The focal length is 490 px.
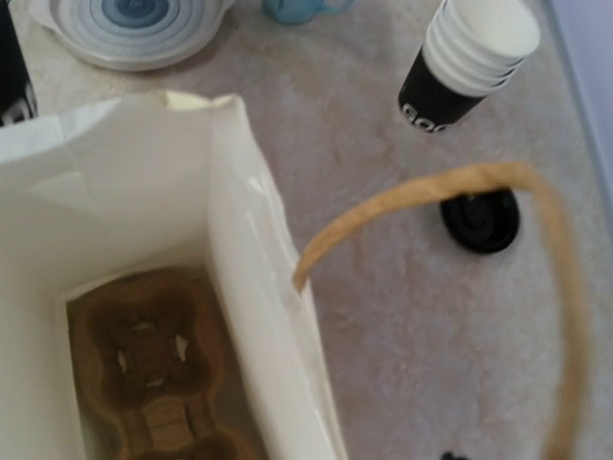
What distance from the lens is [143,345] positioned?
1.226ft

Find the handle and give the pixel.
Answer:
(431, 196)

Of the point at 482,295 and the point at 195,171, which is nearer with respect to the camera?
the point at 195,171

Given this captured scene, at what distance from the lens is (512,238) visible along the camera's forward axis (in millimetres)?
466

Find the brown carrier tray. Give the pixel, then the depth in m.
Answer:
(154,384), 0.364 m

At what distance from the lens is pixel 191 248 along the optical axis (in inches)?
13.13

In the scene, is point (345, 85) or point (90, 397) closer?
point (90, 397)

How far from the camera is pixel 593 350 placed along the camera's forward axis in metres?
0.468

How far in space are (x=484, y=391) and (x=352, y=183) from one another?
23.3 centimetres

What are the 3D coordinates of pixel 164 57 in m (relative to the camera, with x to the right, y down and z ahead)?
(-0.135, -0.169, 0.455)

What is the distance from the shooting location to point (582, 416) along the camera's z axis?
1.440 ft

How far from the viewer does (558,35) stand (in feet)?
2.122

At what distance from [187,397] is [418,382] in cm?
20.2

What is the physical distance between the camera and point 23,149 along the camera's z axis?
14.4cm

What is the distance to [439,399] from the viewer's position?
1.357ft

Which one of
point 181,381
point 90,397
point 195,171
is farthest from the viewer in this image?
point 181,381

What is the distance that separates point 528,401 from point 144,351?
0.355 metres

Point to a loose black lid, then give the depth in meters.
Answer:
[481,220], 0.485 meters

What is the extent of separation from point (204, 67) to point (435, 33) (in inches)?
9.05

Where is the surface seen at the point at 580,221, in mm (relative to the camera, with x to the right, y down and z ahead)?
(325, -10, 523)
